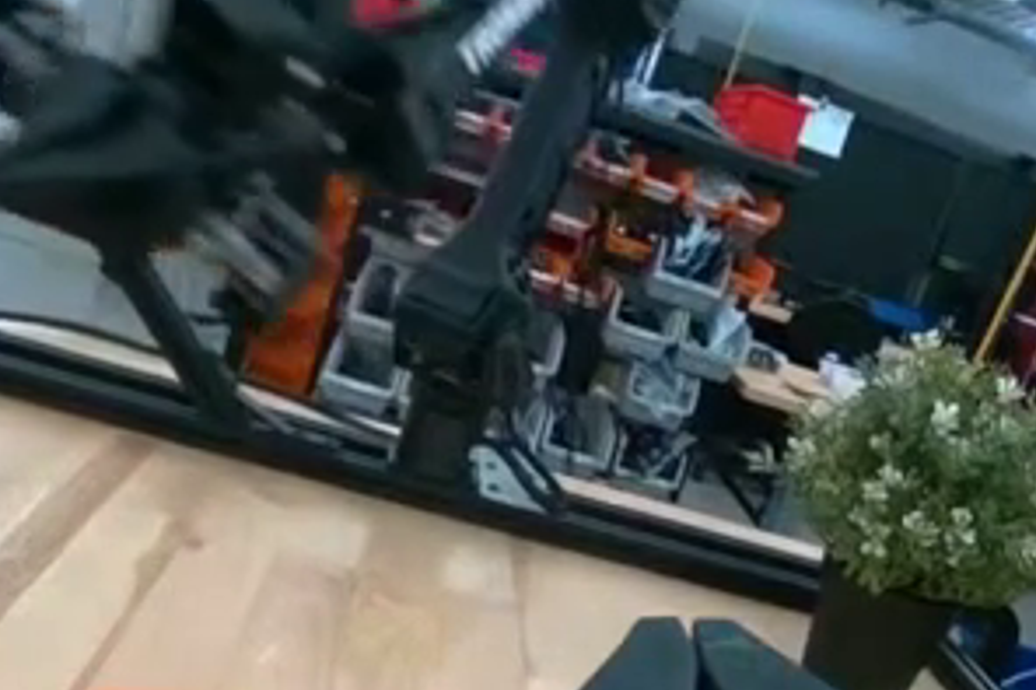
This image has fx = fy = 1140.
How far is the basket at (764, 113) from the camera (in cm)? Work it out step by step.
Physical size ≈ 19.1 cm
Edge pixels: (714, 105), (798, 129)
Apparent size = √((798 − 714)² + (129 − 105)²) = 87 px
Distance = focal length × physical size / apparent size = 1140 × 19.1 / 87 = 250.3 cm
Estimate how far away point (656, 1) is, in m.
0.74
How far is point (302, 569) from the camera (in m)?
0.62
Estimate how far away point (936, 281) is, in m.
4.55
